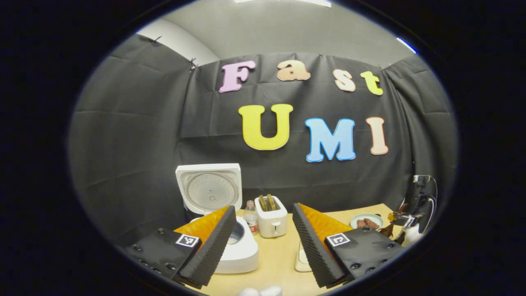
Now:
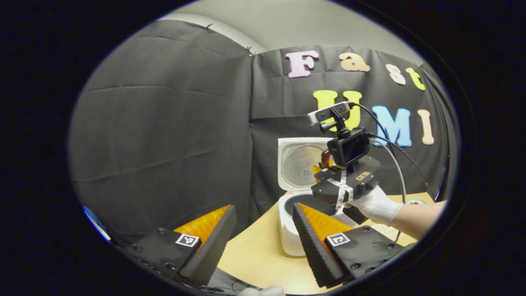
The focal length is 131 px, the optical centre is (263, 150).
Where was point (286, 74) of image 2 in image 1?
[217, 88]
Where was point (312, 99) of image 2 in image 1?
[237, 116]
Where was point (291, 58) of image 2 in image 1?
[227, 70]
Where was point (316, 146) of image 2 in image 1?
[215, 174]
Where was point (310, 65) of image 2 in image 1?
[244, 77]
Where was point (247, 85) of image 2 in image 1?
[179, 102]
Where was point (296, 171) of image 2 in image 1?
[201, 197]
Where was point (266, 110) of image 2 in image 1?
[193, 129]
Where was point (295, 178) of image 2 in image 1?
[202, 203]
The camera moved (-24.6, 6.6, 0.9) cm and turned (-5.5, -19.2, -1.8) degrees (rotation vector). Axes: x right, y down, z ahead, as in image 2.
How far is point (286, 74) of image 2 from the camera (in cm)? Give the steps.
Match in image 1: (217, 88)
Lens distortion: too large to triangulate
Depth ≈ 95.9 cm
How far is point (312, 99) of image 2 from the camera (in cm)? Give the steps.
Match in image 1: (237, 116)
Lens distortion: too large to triangulate
Depth ≈ 89.4 cm
